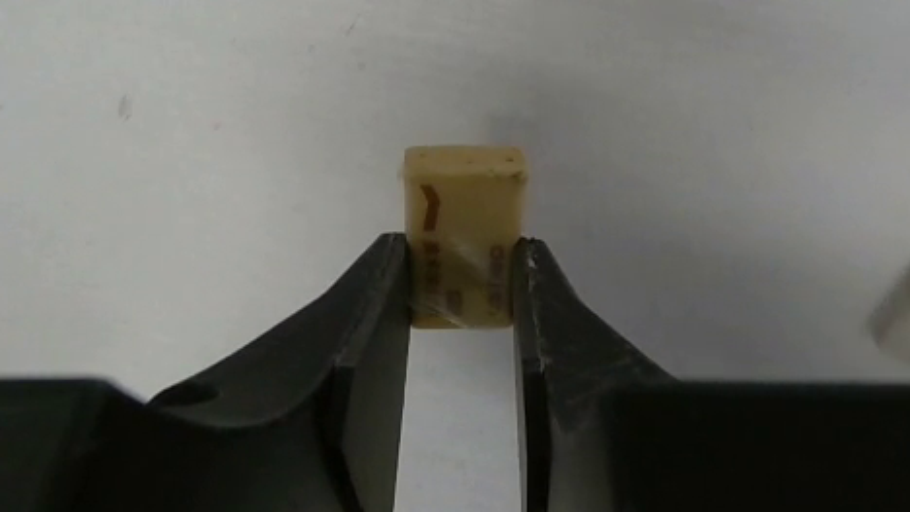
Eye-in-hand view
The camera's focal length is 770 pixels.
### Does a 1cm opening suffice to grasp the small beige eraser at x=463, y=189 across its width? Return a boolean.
False

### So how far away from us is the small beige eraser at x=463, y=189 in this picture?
Roughly 138mm

